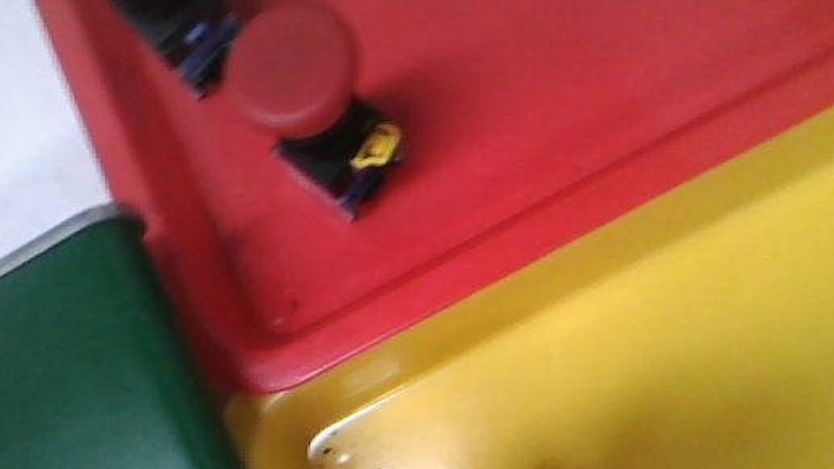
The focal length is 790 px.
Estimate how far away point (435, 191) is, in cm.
29.2
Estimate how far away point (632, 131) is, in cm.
28.4
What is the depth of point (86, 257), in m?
0.234
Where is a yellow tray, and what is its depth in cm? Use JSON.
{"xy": [689, 372], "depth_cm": 26.8}
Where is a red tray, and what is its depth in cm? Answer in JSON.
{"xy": [551, 105], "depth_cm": 29.0}
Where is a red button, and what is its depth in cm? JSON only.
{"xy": [290, 76], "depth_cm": 22.5}
